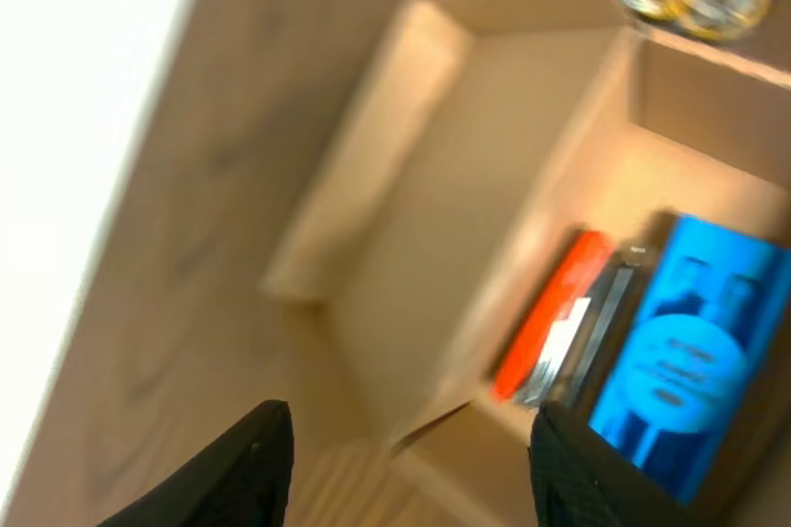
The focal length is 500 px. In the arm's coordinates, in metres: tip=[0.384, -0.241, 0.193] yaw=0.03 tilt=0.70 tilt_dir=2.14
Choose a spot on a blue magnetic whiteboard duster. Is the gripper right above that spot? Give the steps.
Blue magnetic whiteboard duster: pixel (712, 310)
Spot straight below the gripper: (542, 359)
Gap right in the picture ~ 0.079 m
Gap up in the picture ~ 0.026 m
Picture right, in the arm's axes = (cos(yaw), sin(yaw)) = (cos(0.03), sin(0.03)) = (1.000, 0.030)
Picture up, in the arm's axes = (-sin(yaw), cos(yaw)) = (-0.030, 1.000)
Move = gap right * picture right + gap up * picture up = 0.079 * (1.000, 0.030) + 0.026 * (-0.030, 1.000) = (0.078, 0.028) m
Goal = tip + move = (0.384, -0.241) + (0.078, 0.028) = (0.462, -0.213) m
Distance to move = sqrt(0.078**2 + 0.028**2) = 0.083 m
Lined up (within 0.02 m)? 0.083 >= 0.02, so no
